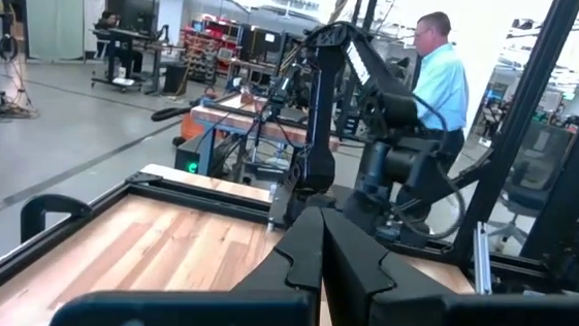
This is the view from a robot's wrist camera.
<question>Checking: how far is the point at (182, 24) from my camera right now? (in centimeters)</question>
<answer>509.5 cm</answer>
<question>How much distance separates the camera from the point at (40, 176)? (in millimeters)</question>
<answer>2594 mm</answer>
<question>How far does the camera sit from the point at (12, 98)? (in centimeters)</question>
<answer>385.1 cm</answer>
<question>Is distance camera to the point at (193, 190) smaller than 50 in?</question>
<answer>yep</answer>
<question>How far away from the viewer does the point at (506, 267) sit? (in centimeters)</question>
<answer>70.3 cm</answer>
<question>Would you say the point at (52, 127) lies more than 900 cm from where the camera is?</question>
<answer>nope</answer>
